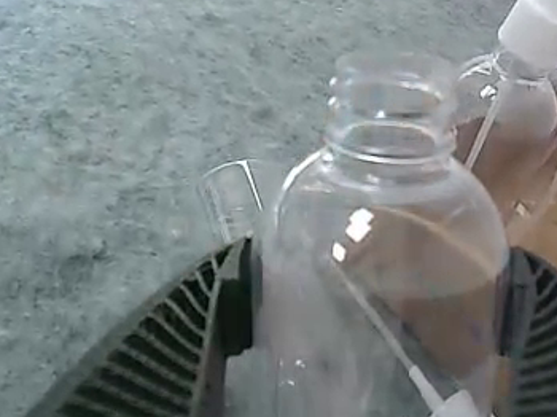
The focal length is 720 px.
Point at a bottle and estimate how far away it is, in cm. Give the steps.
Pixel: (385, 247)
Edges: (261, 272), (503, 281)
Size in pixels = √((503 − 261)² + (281 − 272)²) = 242 px
Real size ≈ 4.0 cm
Depth = focal length × real size ÷ size in pixels = 720 × 4.0 ÷ 242 = 11.9 cm
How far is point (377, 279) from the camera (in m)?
0.112
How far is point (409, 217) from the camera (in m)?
0.112
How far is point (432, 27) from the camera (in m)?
0.489
